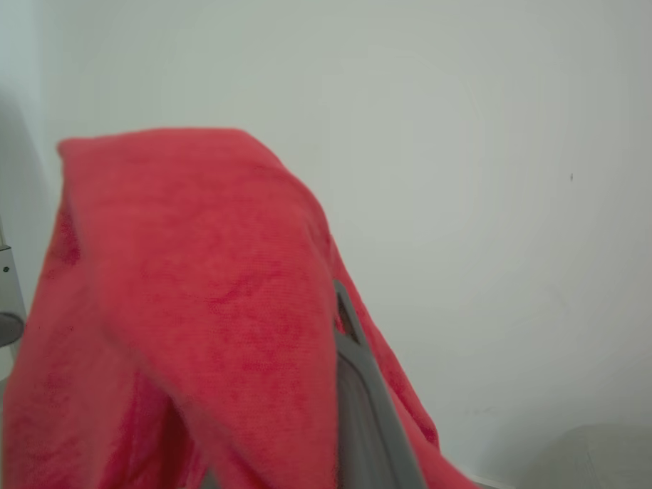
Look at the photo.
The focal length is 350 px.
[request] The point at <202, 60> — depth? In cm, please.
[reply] From the viewpoint of this photo, the point at <202, 60> is 60 centimeters away.
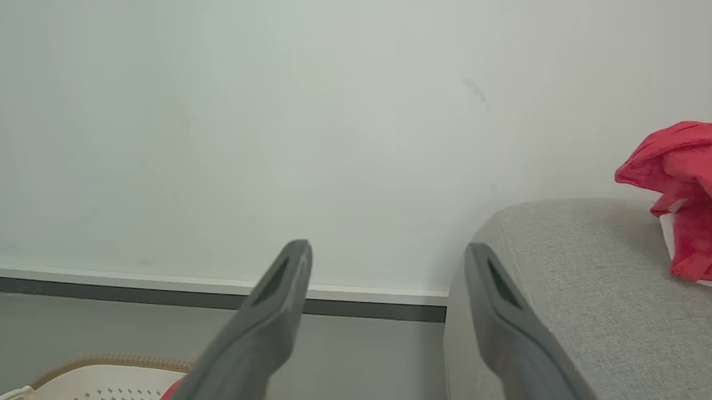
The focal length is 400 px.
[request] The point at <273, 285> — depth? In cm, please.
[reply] From the viewpoint of this photo, the point at <273, 285> is 9 centimeters away.
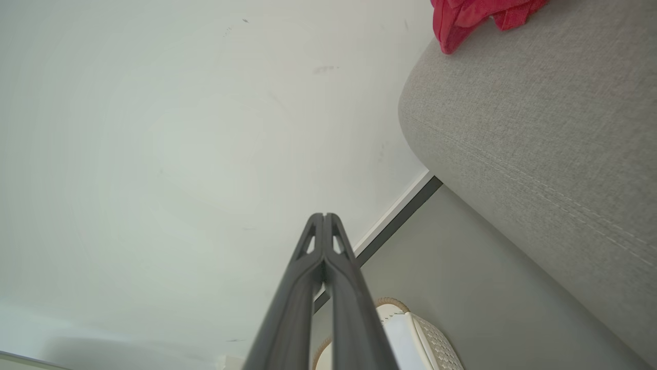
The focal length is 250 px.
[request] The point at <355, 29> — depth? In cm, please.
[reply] From the viewpoint of this photo, the point at <355, 29> is 47 centimeters away.
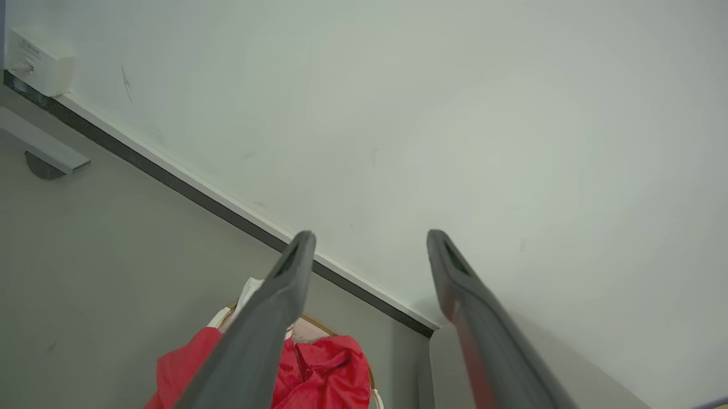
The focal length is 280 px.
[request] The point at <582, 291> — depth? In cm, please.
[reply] From the viewpoint of this photo, the point at <582, 291> is 76 centimeters away.
